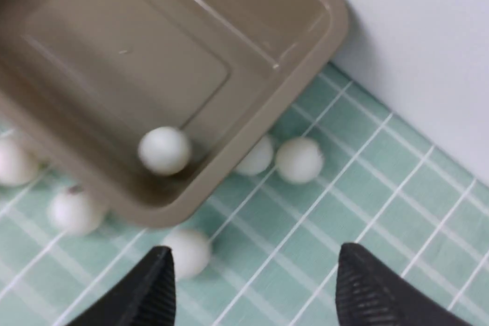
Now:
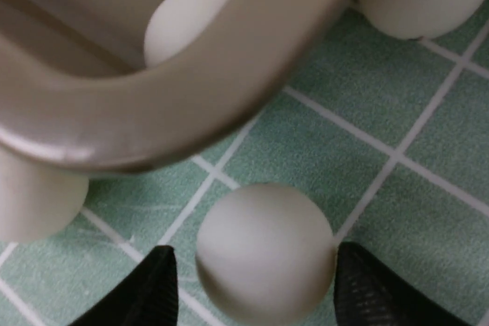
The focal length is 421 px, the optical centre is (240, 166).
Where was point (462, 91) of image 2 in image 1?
[254, 187]
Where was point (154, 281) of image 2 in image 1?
on the gripper
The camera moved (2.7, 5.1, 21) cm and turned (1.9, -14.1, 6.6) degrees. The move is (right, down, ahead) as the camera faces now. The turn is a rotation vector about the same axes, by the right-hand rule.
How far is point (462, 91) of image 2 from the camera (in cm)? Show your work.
Same point in image 1: (254, 187)
Lens distortion: small
Corrected for the turn = (254, 187) rotated by (-1.9, 14.1, -6.6) degrees = (364, 194)
Disparity in y = 194 - 91 = 103 px
Pixels from centre = 194 - 166 = 28 px
Depth = (focal length · move down - pixels from centre · move ahead) / disparity = (421 · 5.1 - 28 · 21) / 103 = (2147.1 - 588) / 103 = 1559.1 / 103 = 15.1 cm
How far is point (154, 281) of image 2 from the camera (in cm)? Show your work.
Same point in image 1: it moves with the camera, so can't triangulate
Depth by eye ≈ 9.4 cm
